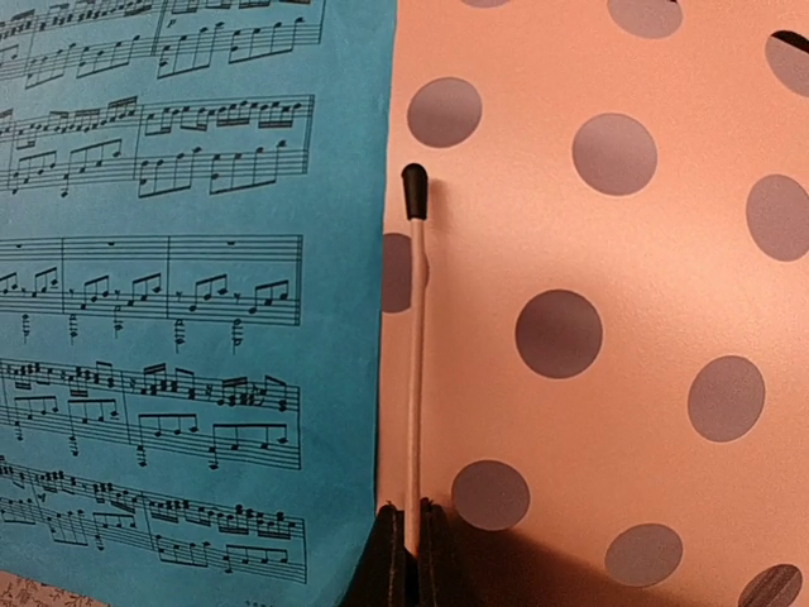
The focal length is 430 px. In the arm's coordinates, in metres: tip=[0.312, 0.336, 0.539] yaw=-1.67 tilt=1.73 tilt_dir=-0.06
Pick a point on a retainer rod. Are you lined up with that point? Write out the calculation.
Retainer rod: pixel (413, 367)
Where the gripper would land if lowered straight down: (411, 521)
Gap right in the image ≈ -0.007 m
Gap up in the image ≈ 0.010 m
Image right, in the arm's axes = (cos(yaw), sin(yaw)) = (cos(-1.67), sin(-1.67)) = (-0.099, -0.995)
Image up, in the arm's axes = (-sin(yaw), cos(yaw)) = (0.995, -0.099)
Move = gap right × image right + gap up × image up = -0.007 × (-0.099, -0.995) + 0.010 × (0.995, -0.099) = (0.011, 0.006) m
New position = tip + move = (0.312, 0.336) + (0.011, 0.006) = (0.323, 0.342) m
Length of the move = √(0.011² + 0.006²) = 0.013 m
Lined up (within 0.02 m)? 0.013 < 0.02, so yes
